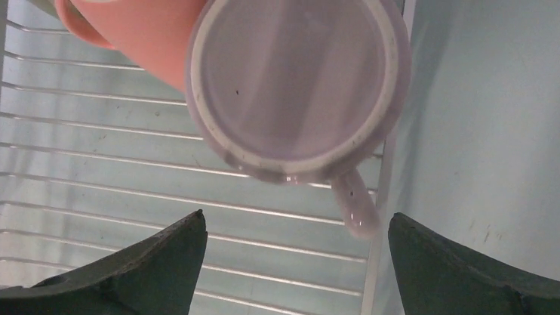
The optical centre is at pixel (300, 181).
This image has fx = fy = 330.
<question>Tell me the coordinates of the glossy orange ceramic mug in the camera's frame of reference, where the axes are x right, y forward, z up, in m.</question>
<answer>[-0.077, 0.158, 0.075]</answer>
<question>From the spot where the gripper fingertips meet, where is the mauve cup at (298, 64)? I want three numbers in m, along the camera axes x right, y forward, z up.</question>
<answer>[0.001, -0.008, 0.068]</answer>
